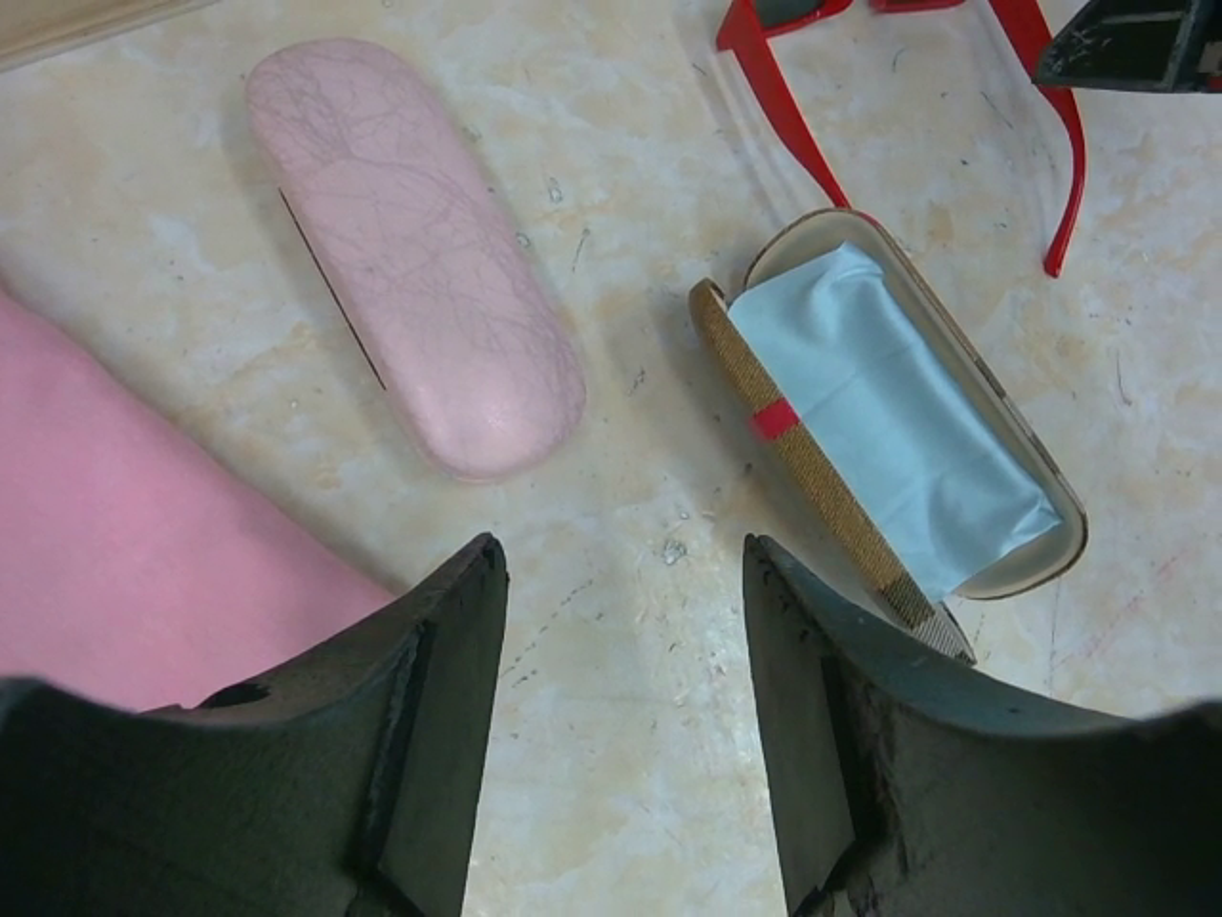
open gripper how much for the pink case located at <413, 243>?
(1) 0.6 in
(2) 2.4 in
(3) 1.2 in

(2) 2.4 in

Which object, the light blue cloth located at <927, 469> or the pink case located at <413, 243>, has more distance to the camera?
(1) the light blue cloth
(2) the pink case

(1) the light blue cloth

